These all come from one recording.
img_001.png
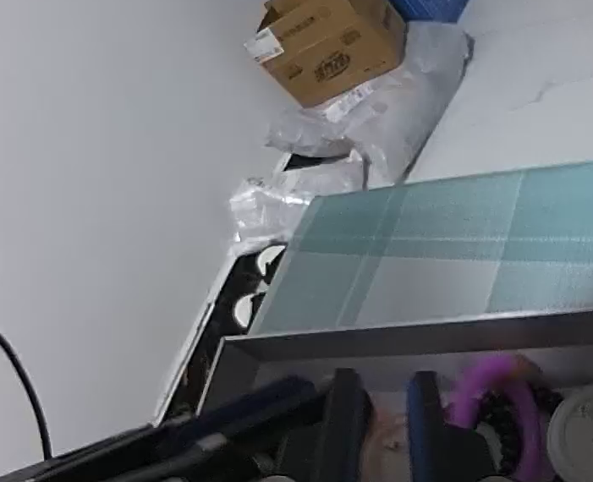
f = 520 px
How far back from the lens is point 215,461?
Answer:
The depth is 112 millimetres.
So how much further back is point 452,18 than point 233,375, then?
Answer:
944 millimetres, approximately.
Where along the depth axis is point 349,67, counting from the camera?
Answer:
Close to 1031 millimetres.
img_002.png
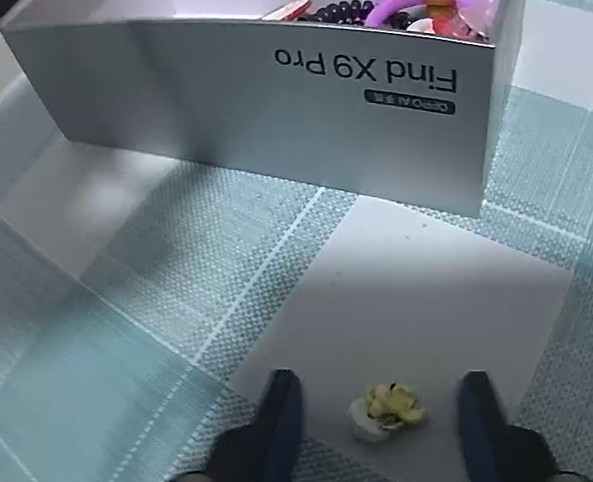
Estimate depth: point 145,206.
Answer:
Its depth is about 183 millimetres.
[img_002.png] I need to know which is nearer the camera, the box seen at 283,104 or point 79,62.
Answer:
The closer one is the box seen at 283,104.
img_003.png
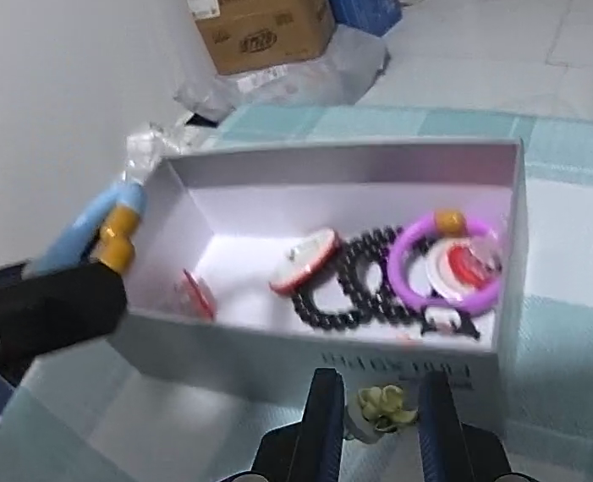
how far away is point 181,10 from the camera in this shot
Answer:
It's 1130 millimetres away.
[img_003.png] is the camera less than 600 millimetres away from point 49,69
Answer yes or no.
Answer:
no
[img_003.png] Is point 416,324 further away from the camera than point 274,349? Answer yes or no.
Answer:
yes
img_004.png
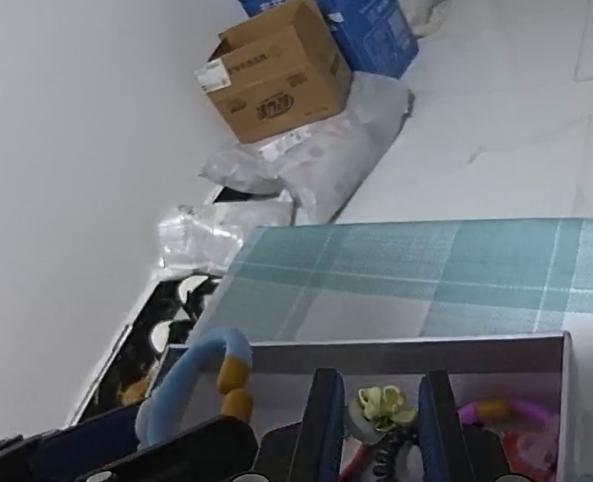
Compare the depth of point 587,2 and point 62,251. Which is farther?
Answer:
Point 587,2, it's more distant.
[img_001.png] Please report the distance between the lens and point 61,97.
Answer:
Approximately 892 millimetres.
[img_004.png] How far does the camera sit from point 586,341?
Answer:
199 millimetres, roughly.
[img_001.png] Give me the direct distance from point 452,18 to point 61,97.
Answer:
~923 millimetres
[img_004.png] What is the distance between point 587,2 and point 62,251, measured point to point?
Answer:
Approximately 1407 millimetres.
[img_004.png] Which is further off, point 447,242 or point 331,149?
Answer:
Point 331,149, I'd say.
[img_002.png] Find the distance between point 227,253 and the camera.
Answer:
Maybe 163 millimetres.
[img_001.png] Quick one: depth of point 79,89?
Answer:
It's about 913 millimetres away.
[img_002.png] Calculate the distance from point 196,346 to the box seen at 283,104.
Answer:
73 millimetres
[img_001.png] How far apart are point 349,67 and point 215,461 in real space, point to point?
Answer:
That's roughly 1012 millimetres.
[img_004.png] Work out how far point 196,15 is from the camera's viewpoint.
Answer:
The depth is 1140 millimetres.
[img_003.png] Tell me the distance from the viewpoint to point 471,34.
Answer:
About 1210 millimetres.
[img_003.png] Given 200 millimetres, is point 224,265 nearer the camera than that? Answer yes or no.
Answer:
no
